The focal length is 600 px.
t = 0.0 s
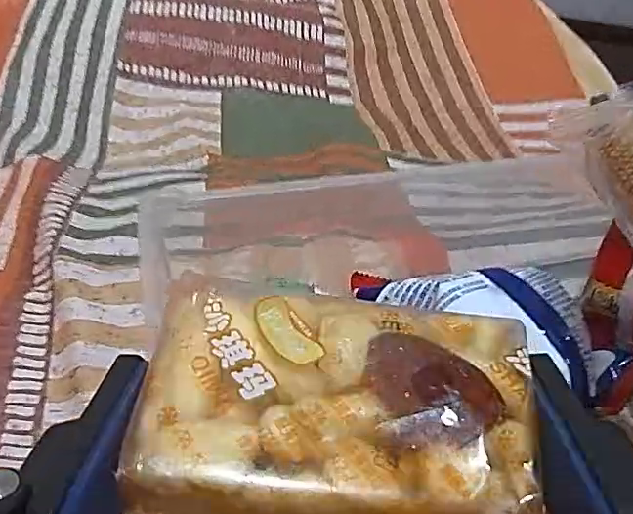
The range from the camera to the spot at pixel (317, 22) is 51.8 cm.
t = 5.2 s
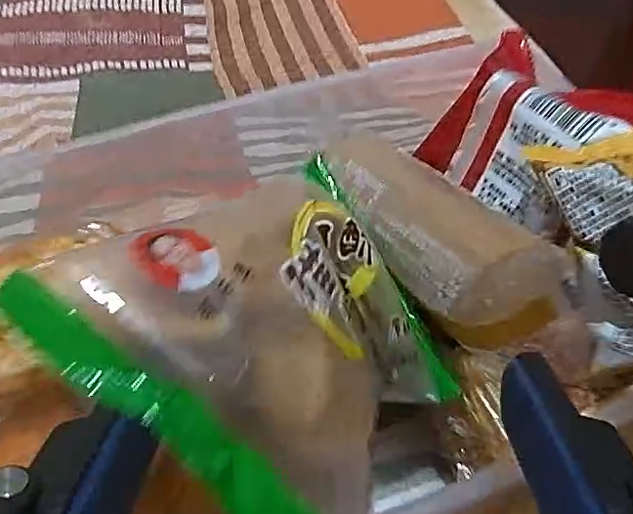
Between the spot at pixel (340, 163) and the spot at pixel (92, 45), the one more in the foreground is the spot at pixel (340, 163).
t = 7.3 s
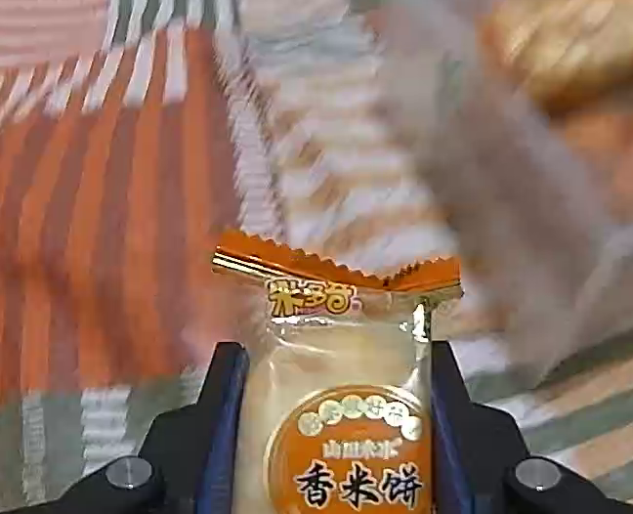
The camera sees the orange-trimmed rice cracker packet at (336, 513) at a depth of 8.6 cm.
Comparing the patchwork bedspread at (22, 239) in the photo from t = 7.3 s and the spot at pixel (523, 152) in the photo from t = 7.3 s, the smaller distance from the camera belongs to the spot at pixel (523, 152) in the photo from t = 7.3 s.
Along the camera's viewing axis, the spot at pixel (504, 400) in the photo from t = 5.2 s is 11.3 cm out.
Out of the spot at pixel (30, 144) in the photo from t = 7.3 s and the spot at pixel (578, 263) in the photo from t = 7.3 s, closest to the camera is the spot at pixel (578, 263) in the photo from t = 7.3 s.
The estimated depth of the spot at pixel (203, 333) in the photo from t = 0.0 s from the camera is 10.8 cm.
